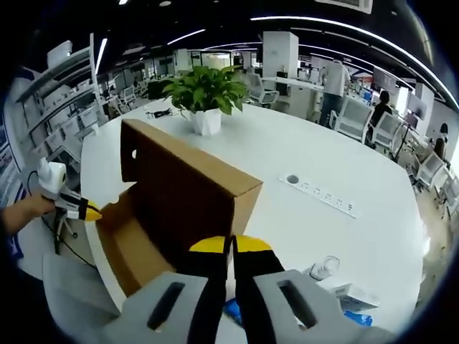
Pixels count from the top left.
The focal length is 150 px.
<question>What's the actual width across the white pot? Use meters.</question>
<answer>It's about 0.134 m across.</answer>
